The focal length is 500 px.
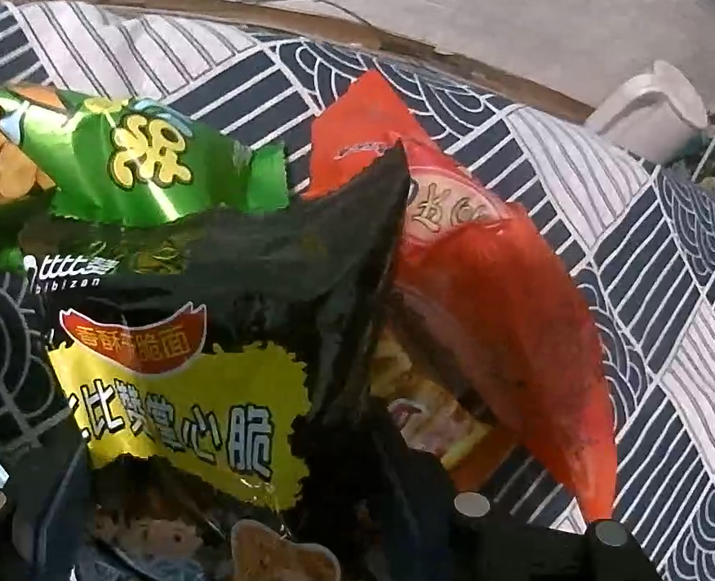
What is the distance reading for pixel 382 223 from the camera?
0.084 m

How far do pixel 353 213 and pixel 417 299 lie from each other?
5.1 cm

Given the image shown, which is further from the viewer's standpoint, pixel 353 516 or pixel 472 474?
pixel 472 474

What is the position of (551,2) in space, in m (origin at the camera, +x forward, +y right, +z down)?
(0.633, 0.319, -0.417)

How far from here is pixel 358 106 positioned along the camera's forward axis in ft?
0.557

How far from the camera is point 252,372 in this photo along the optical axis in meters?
0.079

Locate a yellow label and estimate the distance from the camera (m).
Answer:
(203, 397), 0.082 m

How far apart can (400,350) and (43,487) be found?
0.294 feet

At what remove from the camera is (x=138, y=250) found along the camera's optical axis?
0.294 ft

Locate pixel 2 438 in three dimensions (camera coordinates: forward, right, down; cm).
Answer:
(12.1, -10.6, 4.8)

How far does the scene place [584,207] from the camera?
8.71 inches

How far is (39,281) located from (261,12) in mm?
728

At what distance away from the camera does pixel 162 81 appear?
0.533 ft

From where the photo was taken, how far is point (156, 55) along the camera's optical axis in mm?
162

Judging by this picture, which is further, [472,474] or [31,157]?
[472,474]

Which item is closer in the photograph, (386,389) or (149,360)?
(149,360)

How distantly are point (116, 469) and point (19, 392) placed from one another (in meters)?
0.066

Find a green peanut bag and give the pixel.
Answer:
[56,169]

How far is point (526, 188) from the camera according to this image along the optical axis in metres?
0.210

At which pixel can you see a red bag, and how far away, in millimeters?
(489,275), 130 millimeters
